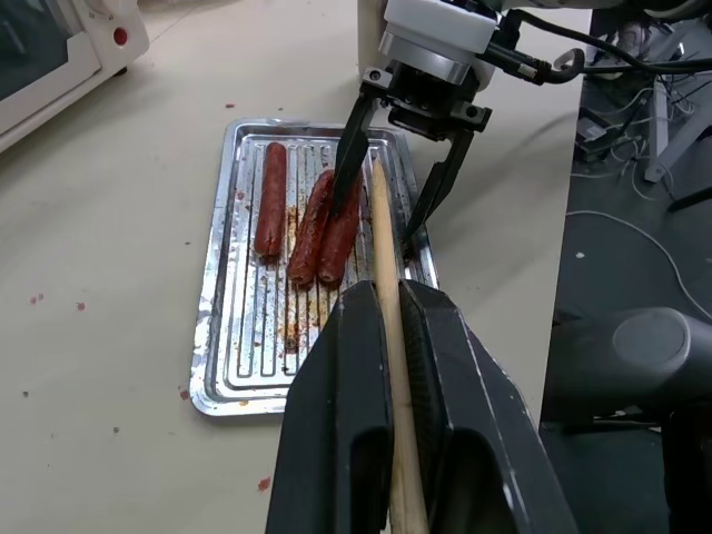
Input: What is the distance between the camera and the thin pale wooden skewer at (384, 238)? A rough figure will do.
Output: 12 centimeters
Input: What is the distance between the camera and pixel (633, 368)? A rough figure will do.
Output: 39 centimeters
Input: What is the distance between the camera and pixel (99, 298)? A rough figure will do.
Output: 26 centimeters
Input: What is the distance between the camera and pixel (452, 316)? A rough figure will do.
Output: 8 centimeters
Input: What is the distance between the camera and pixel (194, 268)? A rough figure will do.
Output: 28 centimeters
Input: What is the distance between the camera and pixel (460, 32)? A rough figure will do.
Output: 20 centimeters
